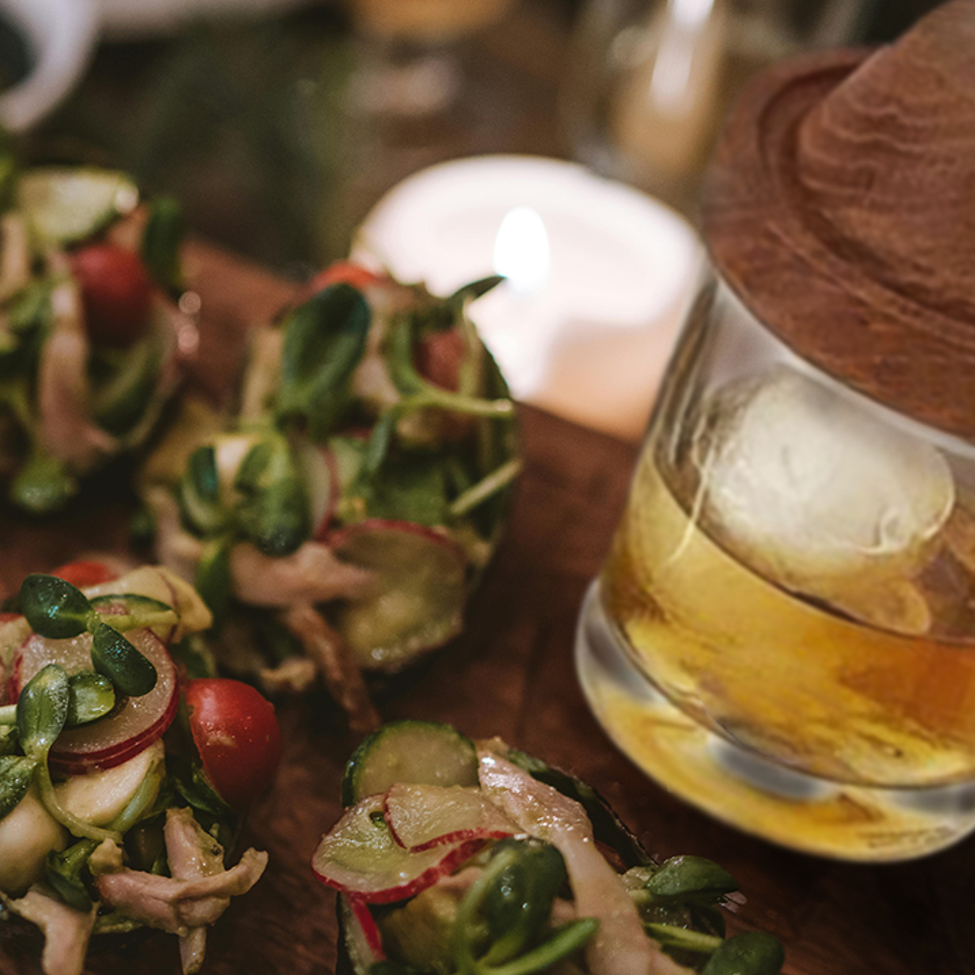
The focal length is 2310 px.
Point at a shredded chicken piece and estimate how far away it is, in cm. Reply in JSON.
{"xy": [585, 875], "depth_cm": 38.9}
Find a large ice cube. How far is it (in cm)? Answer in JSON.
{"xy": [820, 486], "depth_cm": 43.9}
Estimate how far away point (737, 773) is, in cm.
45.5
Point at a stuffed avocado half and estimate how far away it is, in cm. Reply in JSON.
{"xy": [535, 955], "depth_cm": 37.7}
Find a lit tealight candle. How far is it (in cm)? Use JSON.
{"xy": [550, 272], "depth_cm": 61.2}
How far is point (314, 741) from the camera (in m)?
0.47
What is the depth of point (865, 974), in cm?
44.4
